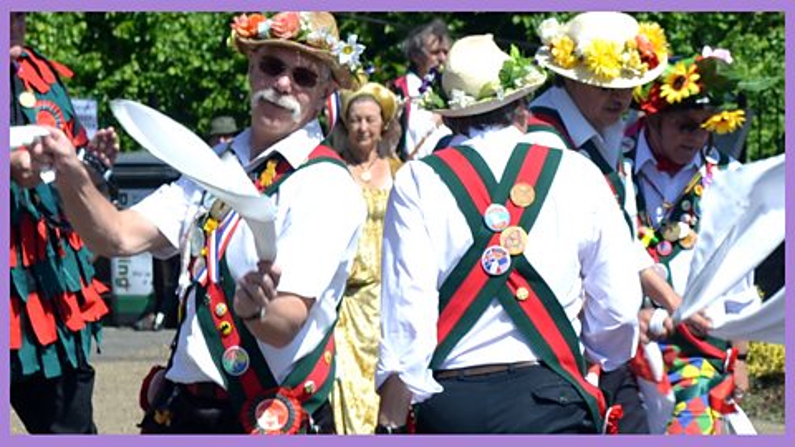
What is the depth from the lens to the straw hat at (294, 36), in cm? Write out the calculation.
Opposite edges: (230, 25), (365, 72)
Actual size parallel to the image plane ≈ 38.4 cm
Size in pixels = sqrt((365 - 230)^2 + (72 - 25)^2) = 143 px
Focal length ≈ 3070 px
Depth = focal length * actual size / size in pixels = 3070 * 38.4 / 143 = 824.4 cm
